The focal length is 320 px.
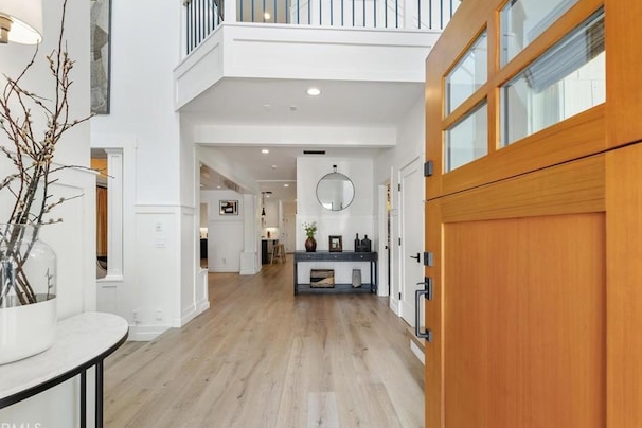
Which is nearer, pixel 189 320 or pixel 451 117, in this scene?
pixel 451 117

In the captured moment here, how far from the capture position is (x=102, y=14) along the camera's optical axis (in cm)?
382

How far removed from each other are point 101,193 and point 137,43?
3.83 meters

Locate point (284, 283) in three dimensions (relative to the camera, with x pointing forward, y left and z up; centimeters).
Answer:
(686, 80, -151)

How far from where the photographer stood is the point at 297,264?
5.76 metres

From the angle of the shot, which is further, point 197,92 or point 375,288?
point 375,288

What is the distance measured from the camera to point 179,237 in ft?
12.6

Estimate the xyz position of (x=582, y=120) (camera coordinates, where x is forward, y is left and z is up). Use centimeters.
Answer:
(65, -53, 19)

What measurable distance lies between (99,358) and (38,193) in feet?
2.69

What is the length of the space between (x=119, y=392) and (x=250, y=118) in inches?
122

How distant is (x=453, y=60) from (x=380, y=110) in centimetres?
263

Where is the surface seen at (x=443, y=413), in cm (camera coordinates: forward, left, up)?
(125, -48, -79)

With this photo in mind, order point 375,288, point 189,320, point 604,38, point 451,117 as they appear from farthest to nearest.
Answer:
point 375,288
point 189,320
point 451,117
point 604,38

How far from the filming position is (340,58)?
2955mm

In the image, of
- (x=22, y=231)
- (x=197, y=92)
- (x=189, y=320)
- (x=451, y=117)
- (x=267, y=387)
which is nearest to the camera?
(x=22, y=231)

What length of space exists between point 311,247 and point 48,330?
4.84 meters

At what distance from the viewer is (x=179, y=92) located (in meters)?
3.70

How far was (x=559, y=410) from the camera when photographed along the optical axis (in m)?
0.72

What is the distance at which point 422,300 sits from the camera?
10.9 feet

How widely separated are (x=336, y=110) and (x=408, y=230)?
1.68 metres

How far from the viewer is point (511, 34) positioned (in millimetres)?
928

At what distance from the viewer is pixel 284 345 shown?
3.22m

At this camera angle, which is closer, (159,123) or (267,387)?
(267,387)
